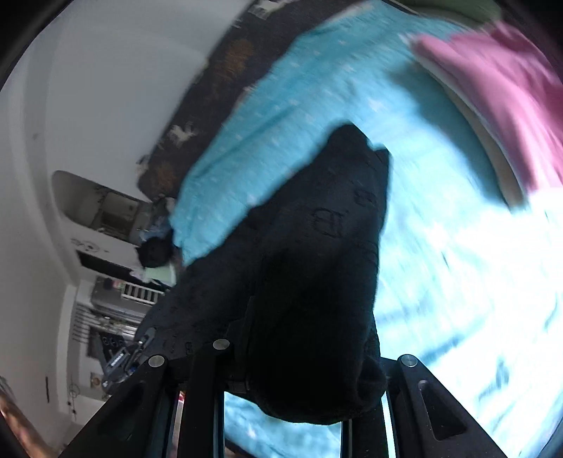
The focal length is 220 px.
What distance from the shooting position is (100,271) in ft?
9.55

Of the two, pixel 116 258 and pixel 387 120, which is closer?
pixel 387 120

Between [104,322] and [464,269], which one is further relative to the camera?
[104,322]

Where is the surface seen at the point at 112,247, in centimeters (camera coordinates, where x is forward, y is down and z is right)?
(254.2, 1.7, -256.5)

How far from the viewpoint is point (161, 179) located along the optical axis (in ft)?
4.42

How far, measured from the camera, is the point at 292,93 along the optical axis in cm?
63.4

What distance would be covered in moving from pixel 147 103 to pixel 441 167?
5.348 ft

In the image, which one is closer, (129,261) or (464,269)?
(464,269)

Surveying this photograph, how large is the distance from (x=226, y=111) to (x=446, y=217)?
108.7 centimetres

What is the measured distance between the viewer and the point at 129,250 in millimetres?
2672

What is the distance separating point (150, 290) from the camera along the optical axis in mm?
3535

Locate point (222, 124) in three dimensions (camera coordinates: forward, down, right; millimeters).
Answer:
(958, -621, -310)

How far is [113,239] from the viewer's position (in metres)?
2.46

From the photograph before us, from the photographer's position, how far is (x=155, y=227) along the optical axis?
133.5 cm

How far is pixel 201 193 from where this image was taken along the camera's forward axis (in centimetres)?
109.0

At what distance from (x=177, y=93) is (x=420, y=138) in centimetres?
144.8

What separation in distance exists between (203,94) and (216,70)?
16.2cm
